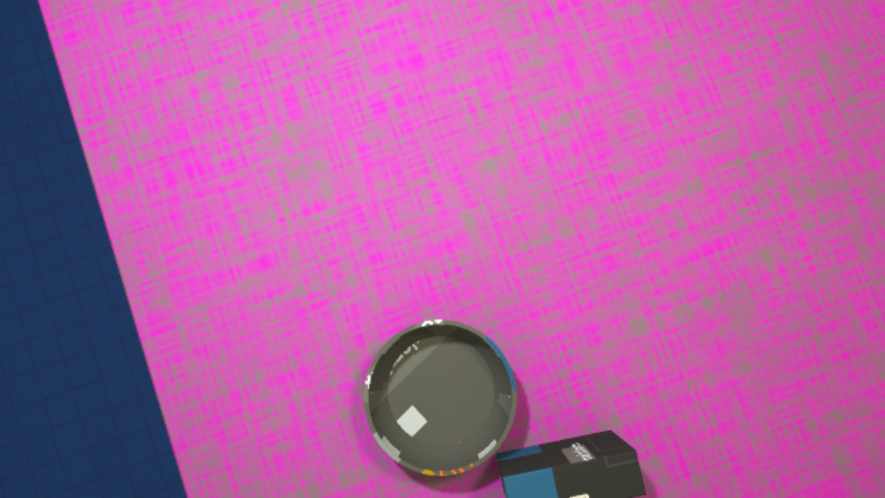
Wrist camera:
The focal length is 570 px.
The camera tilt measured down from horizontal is 84°.
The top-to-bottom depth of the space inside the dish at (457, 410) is 0.9 inches.
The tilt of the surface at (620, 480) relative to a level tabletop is 0°.
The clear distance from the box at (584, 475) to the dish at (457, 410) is 0.3 inches.
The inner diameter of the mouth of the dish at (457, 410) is 3.1 inches.
